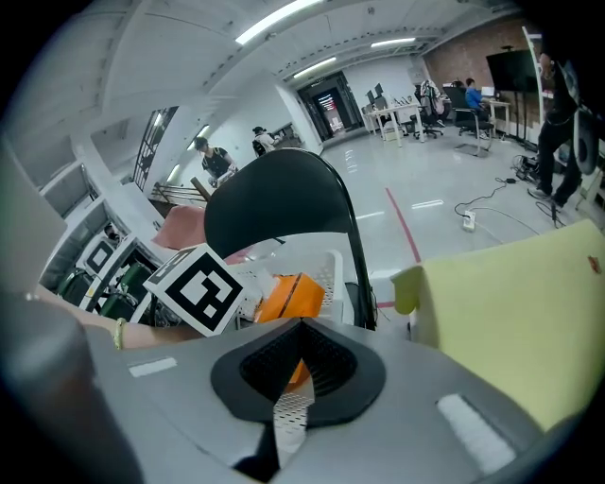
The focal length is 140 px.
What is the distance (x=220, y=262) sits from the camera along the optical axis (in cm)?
12.3

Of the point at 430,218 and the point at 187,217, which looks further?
the point at 430,218

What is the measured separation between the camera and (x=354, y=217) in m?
0.241

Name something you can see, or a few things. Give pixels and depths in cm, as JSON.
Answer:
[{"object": "basket", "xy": [326, 270], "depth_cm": 25.5}]

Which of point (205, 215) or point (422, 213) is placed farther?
point (422, 213)

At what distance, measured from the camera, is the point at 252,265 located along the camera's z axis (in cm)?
31.0

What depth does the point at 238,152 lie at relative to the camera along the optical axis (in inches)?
139.54

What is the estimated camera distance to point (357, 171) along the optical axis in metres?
2.035

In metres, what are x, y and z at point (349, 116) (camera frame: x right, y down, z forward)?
(1.813, -5.116, 4.340)

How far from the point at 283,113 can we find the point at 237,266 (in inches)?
160.36

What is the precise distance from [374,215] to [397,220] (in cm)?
21.8

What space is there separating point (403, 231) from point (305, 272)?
0.967m

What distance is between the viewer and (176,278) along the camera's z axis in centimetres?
8.9

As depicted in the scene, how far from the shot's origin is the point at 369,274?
2.712 ft

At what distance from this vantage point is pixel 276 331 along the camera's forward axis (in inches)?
3.37

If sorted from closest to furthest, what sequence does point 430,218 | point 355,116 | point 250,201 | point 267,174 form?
point 267,174
point 250,201
point 430,218
point 355,116

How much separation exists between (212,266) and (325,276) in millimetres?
201

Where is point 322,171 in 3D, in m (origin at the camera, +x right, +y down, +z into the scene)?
(0.034, -0.130, 0.230)
